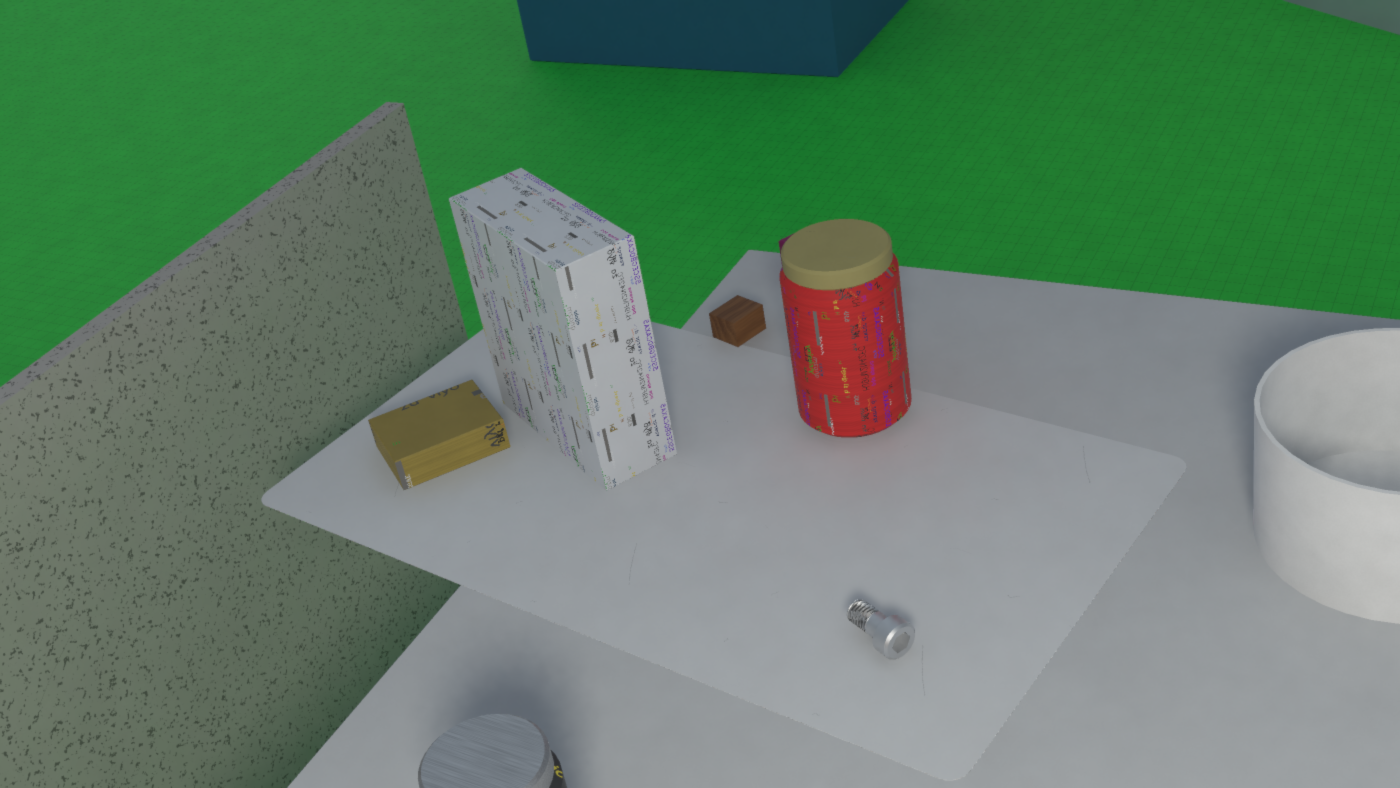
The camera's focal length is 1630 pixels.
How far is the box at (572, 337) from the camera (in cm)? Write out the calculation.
Physical size ≈ 23.4 cm
Edges: (529, 173), (612, 486)
Size in pixels = √((612 − 529)² + (486 − 173)²) = 324 px
Depth = focal length × physical size / size in pixels = 1630 × 23.4 / 324 = 117.7 cm
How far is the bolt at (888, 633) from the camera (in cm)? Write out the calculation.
Physical size ≈ 4.4 cm
Edges: (851, 605), (909, 649)
Size in pixels = √((909 − 851)² + (649 − 605)²) = 73 px
Depth = focal length × physical size / size in pixels = 1630 × 4.4 / 73 = 98.2 cm
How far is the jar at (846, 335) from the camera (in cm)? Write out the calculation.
Physical size ≈ 15.3 cm
Edges: (832, 220), (859, 436)
Size in pixels = √((859 − 832)² + (436 − 220)²) = 218 px
Depth = focal length × physical size / size in pixels = 1630 × 15.3 / 218 = 114.4 cm
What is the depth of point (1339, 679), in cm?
90.9
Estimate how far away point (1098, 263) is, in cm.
292.6
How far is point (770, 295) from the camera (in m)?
1.351
